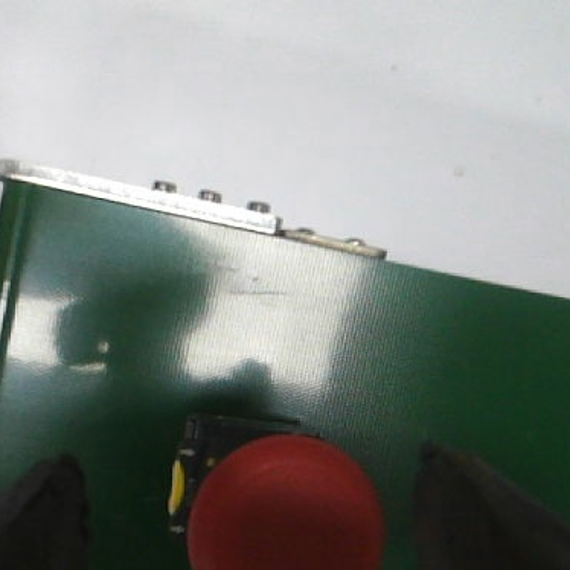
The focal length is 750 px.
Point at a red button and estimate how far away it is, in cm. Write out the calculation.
Position in the image: (285, 532)
Endpoints: (188, 536), (383, 536)
Size in the image = 383 - 188 = 195 px
True size ≈ 3.9 cm
Distance from the camera = focal length · true size / size in the image = 750 · 3.9 / 195 = 15.0 cm
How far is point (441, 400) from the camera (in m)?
0.225
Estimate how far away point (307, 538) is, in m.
0.147
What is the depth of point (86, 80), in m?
0.274
